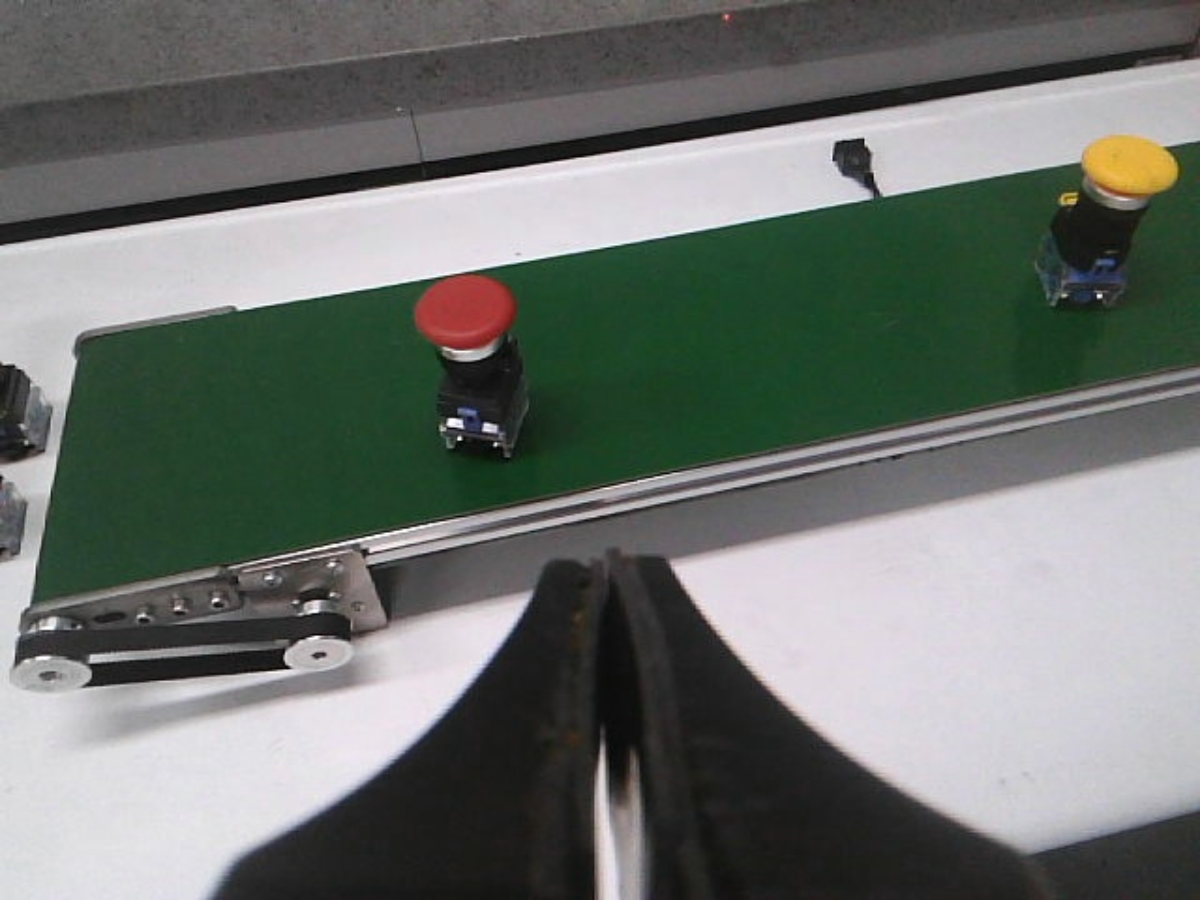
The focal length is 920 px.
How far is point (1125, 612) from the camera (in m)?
0.418
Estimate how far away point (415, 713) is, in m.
0.398
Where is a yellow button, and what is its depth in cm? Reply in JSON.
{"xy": [1127, 164], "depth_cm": 39.9}
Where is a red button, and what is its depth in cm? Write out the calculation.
Position in the image: (464, 310)
Endpoints: (415, 312), (516, 312)
Apparent span = 516 - 415 = 101 px
True span ≈ 3.8 cm
Depth = focal length · true span / apparent span = 920 · 3.8 / 101 = 34.6 cm
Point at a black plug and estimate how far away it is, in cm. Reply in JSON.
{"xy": [852, 154], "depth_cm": 62.2}
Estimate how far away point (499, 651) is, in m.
0.092
